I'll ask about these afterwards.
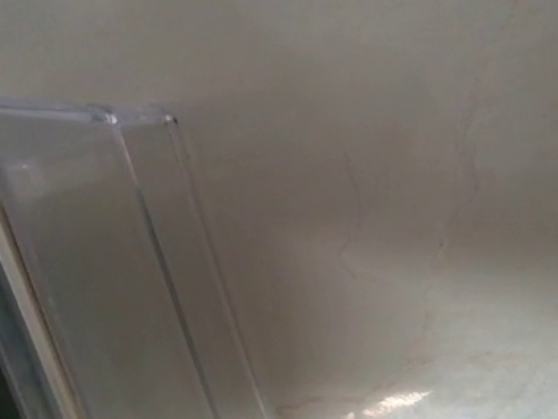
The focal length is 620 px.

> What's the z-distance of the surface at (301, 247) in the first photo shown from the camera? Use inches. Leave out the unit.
5.3
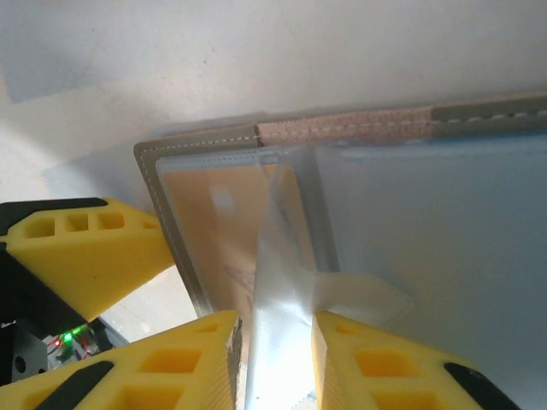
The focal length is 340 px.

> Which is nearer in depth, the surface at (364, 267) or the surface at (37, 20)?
surface at (364, 267)
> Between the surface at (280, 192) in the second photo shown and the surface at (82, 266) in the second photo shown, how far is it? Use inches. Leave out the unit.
3.5
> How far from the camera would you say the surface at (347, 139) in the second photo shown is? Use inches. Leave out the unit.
3.1
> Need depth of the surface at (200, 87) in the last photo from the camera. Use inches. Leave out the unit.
3.9
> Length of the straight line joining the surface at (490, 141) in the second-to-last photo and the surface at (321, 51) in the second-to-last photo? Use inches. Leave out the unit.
1.5
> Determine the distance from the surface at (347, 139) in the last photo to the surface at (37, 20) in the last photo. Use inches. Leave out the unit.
5.6
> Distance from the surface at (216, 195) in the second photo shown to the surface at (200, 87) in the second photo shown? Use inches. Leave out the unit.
1.3
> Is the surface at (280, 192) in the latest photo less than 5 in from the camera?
yes
